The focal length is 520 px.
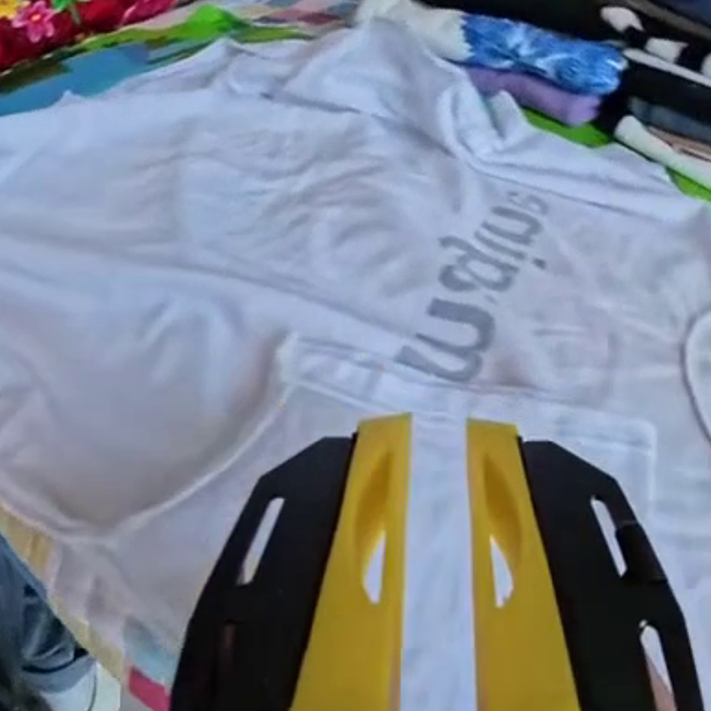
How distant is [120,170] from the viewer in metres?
0.422

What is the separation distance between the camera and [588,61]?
0.508 meters

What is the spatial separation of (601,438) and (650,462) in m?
0.031

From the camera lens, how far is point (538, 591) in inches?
2.72

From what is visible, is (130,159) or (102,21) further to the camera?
(102,21)

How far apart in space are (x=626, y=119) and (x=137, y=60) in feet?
2.212

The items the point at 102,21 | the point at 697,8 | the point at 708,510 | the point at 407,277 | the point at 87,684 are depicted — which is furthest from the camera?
the point at 102,21

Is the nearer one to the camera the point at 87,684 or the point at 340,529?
the point at 340,529

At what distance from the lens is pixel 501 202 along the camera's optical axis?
0.404 meters

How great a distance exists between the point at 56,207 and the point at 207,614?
42.1cm

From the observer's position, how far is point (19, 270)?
0.340 m

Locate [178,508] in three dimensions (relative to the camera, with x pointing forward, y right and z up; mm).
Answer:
(220, -81, -66)

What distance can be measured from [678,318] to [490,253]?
0.142m

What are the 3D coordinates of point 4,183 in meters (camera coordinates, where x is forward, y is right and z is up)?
(0.425, -0.330, 0.167)

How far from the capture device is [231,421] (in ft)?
0.823

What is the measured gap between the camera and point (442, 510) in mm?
222

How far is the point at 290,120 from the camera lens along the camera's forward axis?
48.3cm

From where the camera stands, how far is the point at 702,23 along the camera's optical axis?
1.441ft

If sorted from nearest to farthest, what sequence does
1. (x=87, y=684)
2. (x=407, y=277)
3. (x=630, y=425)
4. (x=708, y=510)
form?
(x=708, y=510)
(x=630, y=425)
(x=407, y=277)
(x=87, y=684)

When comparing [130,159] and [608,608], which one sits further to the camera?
[130,159]

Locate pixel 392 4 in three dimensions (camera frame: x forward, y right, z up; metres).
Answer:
(0.633, 0.034, 0.481)

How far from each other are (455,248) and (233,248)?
14.9 cm

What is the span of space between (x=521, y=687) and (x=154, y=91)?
24.06 inches
